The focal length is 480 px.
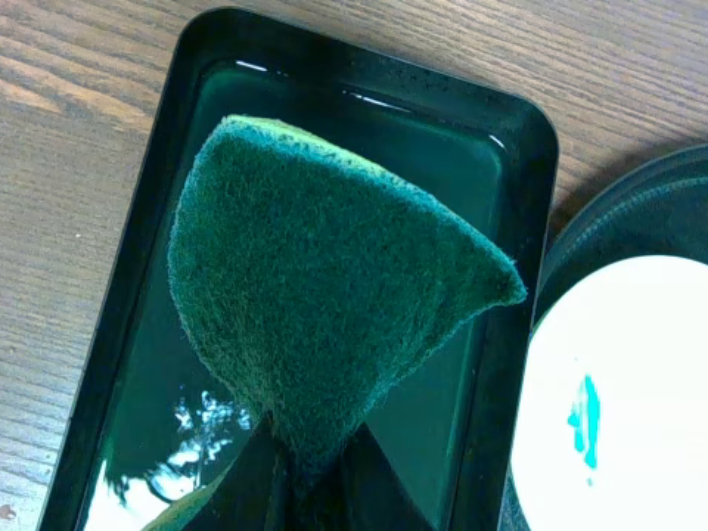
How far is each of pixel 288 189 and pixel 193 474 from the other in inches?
7.38

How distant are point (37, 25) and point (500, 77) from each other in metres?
0.254

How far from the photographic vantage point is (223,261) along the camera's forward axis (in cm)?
8.4

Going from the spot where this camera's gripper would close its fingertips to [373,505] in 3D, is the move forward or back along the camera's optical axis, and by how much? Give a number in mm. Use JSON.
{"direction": "back", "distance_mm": 35}

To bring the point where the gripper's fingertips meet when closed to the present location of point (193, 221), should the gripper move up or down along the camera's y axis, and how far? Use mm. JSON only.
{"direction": "up", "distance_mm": 42}

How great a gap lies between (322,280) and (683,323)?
0.292 m

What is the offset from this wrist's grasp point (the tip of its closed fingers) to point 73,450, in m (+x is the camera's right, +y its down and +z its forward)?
(-0.107, 0.043, 0.094)

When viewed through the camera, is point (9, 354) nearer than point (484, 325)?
Yes

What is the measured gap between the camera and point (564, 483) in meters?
0.267

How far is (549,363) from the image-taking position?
0.887 feet

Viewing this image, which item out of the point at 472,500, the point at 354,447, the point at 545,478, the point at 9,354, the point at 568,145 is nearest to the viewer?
the point at 354,447

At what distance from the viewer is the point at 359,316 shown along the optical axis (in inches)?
3.23

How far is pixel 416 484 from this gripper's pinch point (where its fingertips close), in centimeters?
17.3

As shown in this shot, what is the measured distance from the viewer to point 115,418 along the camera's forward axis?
0.693 ft

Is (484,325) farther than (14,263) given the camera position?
Yes

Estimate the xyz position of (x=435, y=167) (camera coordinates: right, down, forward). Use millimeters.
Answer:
(44, -54, 267)

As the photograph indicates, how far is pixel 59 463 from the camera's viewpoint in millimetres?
180

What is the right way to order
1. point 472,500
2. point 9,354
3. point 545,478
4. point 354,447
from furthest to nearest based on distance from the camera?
point 545,478
point 472,500
point 9,354
point 354,447

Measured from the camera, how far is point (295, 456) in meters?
0.080

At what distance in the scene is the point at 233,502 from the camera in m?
0.059

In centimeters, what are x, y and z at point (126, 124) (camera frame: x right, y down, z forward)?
(-11.6, -7.2, 23.3)

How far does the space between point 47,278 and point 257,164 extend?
0.189m

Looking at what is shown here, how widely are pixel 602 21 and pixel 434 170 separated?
15.8cm

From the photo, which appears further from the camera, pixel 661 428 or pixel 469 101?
pixel 661 428

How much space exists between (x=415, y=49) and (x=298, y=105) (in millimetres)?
80

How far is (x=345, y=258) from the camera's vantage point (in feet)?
0.267

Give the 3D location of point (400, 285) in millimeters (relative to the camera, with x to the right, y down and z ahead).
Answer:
(8, 3, 84)
